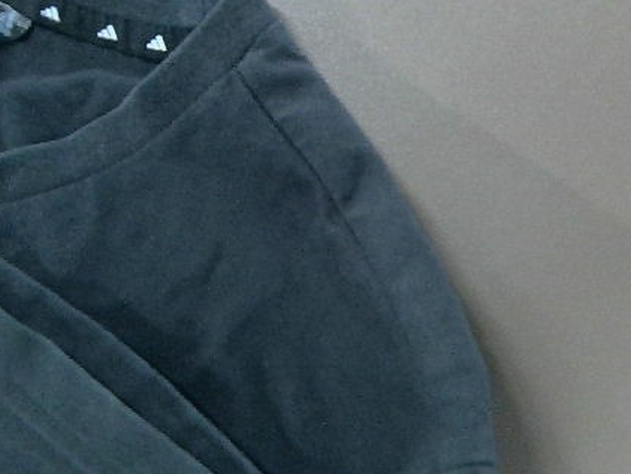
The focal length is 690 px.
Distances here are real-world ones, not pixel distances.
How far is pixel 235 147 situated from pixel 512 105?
0.079 metres

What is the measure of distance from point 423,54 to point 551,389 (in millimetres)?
100

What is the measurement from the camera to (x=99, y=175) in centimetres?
20.3

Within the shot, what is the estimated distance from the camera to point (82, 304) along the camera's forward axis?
0.206m

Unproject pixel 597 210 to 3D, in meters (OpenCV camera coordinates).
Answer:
(0.077, -0.007, 0.188)

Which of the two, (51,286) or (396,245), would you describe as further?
(51,286)

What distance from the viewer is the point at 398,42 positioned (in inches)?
7.89

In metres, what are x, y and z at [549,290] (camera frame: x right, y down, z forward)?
(0.064, 0.015, 0.189)

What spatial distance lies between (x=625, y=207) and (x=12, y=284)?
176mm

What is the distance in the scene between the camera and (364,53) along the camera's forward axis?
202mm

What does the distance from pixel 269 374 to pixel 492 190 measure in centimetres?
8.1

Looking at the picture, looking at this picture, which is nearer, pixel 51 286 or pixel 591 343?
pixel 591 343

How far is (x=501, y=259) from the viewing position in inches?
7.54

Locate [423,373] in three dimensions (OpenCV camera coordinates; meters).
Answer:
(0.028, 0.036, 0.181)

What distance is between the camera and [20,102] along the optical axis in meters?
0.207

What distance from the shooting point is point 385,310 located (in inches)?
7.30

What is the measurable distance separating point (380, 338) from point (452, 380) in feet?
0.071

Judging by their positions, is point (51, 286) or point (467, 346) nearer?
point (467, 346)

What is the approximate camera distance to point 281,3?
0.679 ft

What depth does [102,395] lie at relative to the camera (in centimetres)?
19.5

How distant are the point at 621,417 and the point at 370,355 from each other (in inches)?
2.71
